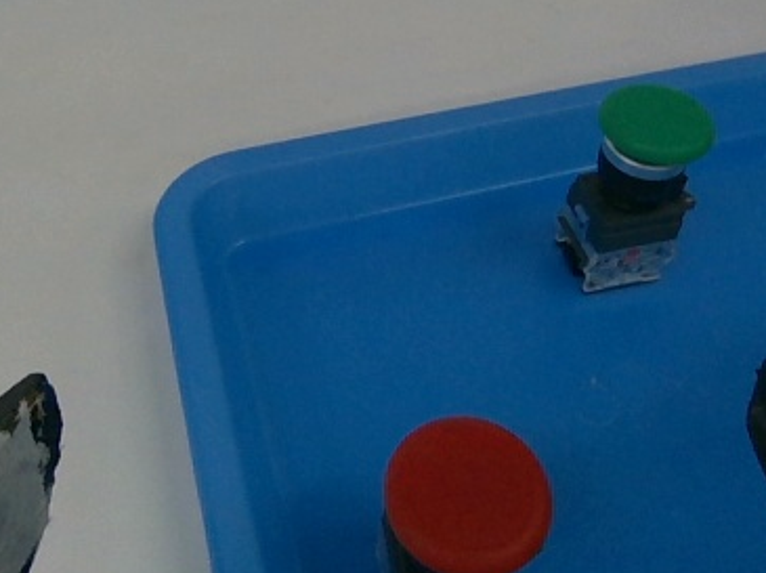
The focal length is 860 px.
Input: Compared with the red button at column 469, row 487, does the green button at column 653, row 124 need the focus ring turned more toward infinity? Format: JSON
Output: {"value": "yes"}
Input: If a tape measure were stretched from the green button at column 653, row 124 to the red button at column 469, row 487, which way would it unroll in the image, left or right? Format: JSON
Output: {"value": "left"}
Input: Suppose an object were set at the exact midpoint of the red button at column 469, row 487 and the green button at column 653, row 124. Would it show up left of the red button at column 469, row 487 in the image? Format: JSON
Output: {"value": "no"}
